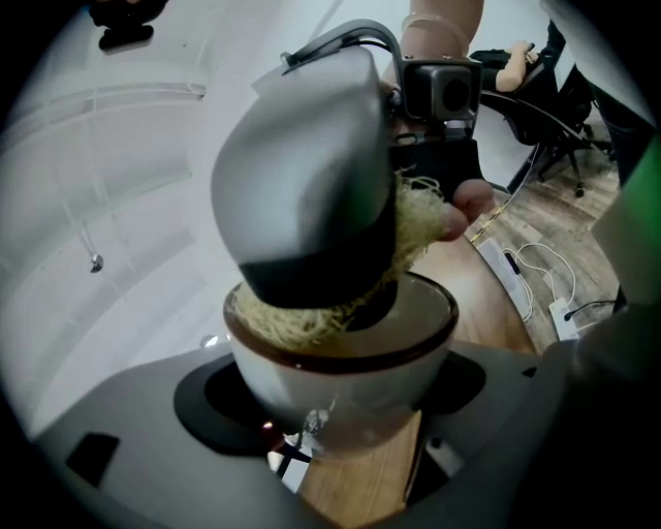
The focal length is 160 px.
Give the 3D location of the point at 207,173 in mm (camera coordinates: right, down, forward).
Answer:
(-1848, -1310, 1725)

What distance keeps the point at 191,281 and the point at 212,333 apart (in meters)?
2.002

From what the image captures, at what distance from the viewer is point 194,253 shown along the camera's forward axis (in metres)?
2.833

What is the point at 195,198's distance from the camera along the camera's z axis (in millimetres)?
2044

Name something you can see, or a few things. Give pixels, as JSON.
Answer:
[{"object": "scrubber", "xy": [294, 323]}, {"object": "cup", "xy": [341, 382]}]

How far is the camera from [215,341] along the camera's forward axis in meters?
2.784

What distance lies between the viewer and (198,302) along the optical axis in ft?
10.586

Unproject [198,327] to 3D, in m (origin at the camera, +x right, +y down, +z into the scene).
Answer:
(-3.732, 1.797, 3.350)

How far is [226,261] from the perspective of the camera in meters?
2.644

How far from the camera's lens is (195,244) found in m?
2.749

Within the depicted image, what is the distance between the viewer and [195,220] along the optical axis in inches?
91.62

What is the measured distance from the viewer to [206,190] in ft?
6.217
